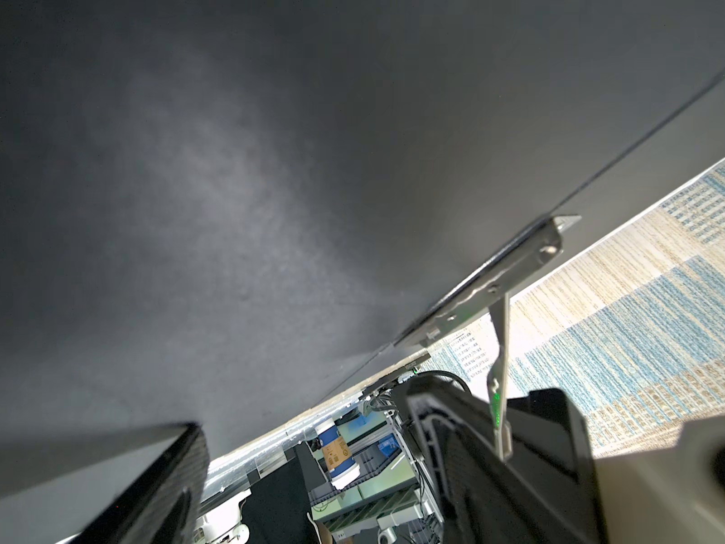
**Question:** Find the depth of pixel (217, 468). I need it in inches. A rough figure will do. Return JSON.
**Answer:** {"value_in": 10}

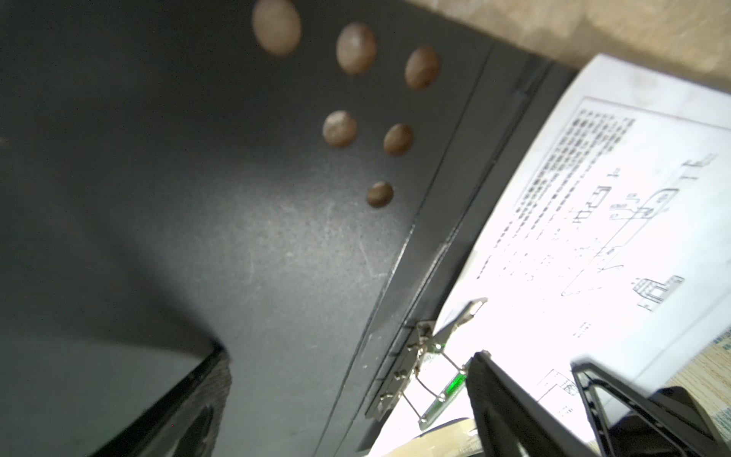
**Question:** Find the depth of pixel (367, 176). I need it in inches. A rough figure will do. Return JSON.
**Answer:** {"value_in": 3}

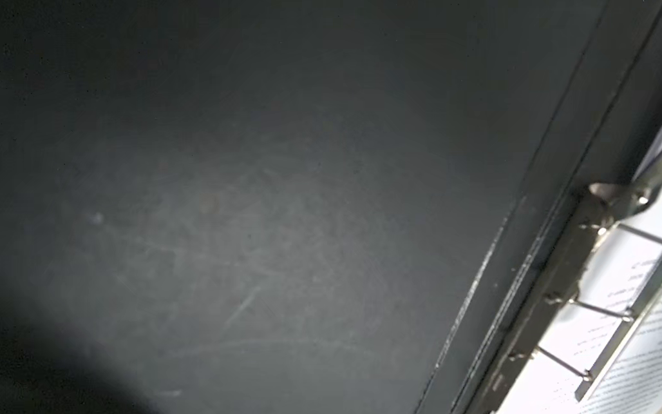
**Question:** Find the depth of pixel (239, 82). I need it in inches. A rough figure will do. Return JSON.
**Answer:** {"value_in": 3}

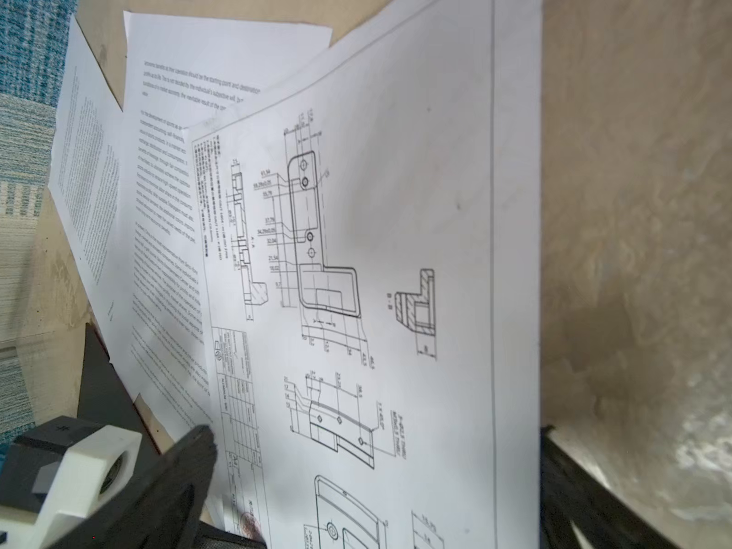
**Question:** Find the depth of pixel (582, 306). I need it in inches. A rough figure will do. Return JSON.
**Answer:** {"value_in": 4}

